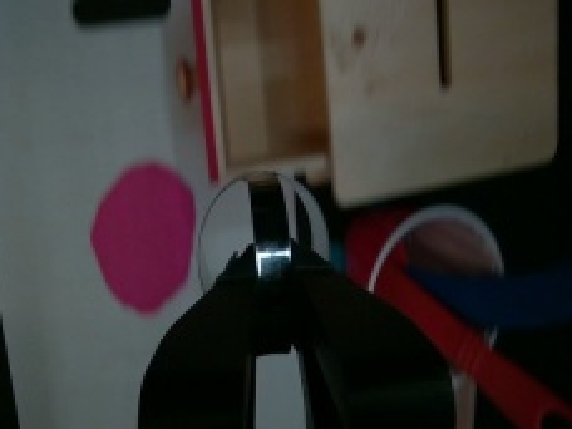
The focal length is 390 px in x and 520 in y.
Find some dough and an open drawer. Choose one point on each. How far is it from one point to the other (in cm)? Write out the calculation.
Dough: pixel (146, 229), depth ~ 34.8 cm
Open drawer: pixel (257, 53), depth ~ 33.1 cm
Gap in the image plane ~ 14.8 cm
Depth gap = 34.8 - 33.1 = 1.7 cm
Distance = sqrt(gap in the image plane**2 + depth gap**2) = sqrt(14.8**2 + 1.7**2) = 14.9 cm
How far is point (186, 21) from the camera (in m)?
0.328
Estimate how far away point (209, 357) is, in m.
0.078
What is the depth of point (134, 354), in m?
0.363
